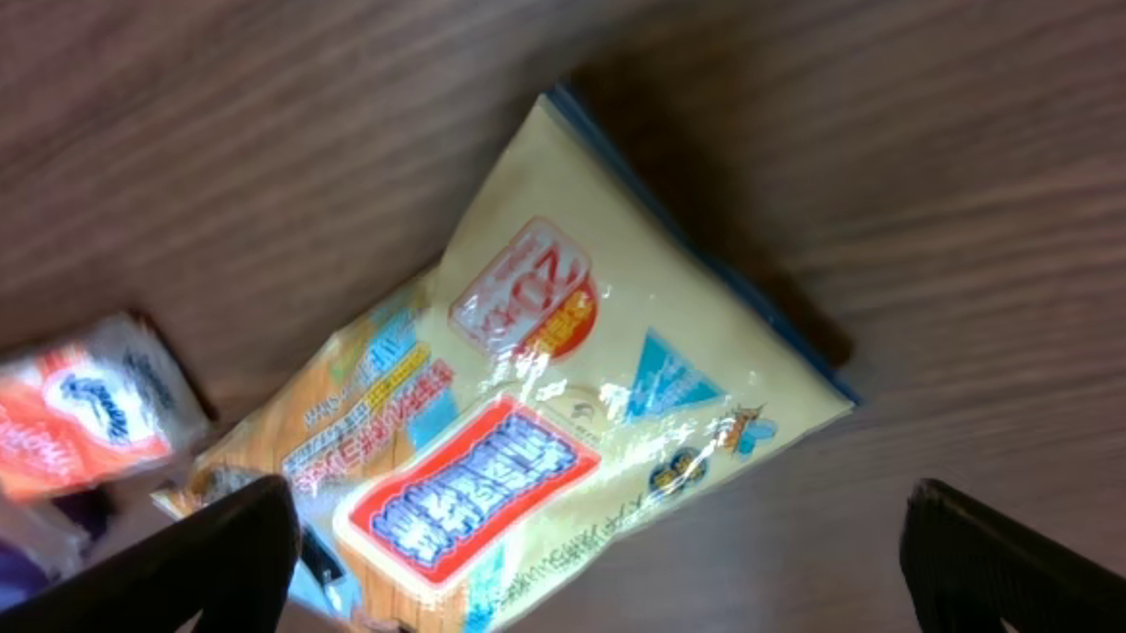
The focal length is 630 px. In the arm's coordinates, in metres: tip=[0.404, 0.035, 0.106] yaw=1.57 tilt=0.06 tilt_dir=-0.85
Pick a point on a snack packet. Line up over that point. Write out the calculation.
Snack packet: pixel (91, 411)
Spot straight below the gripper: (612, 267)
Error right in the picture ≈ -0.174 m
Error up in the picture ≈ -0.060 m
Picture right, in the arm's axes = (cos(yaw), sin(yaw)) = (cos(1.57), sin(1.57)) = (0.001, 1.000)
Picture up, in the arm's axes = (-sin(yaw), cos(yaw)) = (-1.000, 0.001)
Move = error right · picture right + error up · picture up = -0.174 · (0.001, 1.000) + (-0.060) · (-1.000, 0.001) = (0.060, -0.174) m
New position = tip + move = (0.404, 0.035) + (0.060, -0.174) = (0.464, -0.139) m
Length of the move = √(0.060² + (-0.174)²) = 0.184 m
Lined up before moving (within 0.02 m)? 0.184 ≥ 0.02, so no
